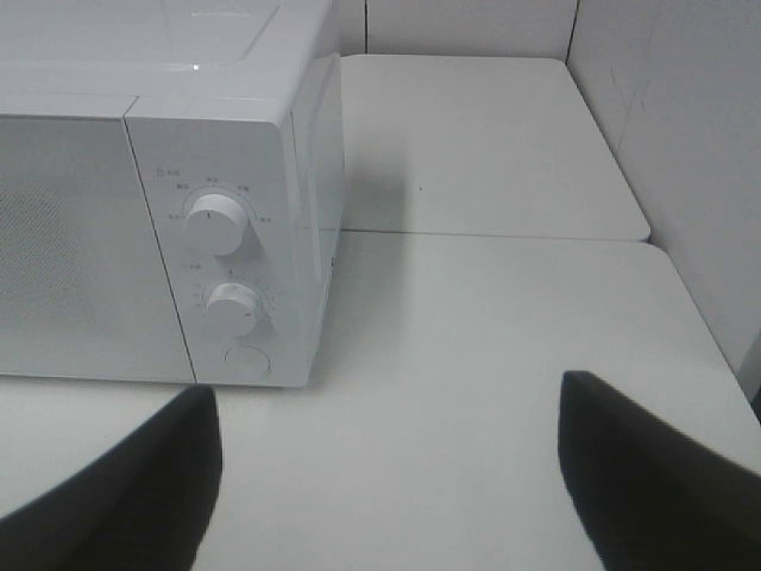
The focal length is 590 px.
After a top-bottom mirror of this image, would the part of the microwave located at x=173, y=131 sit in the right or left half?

Left

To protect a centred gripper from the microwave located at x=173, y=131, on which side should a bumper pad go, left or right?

Left

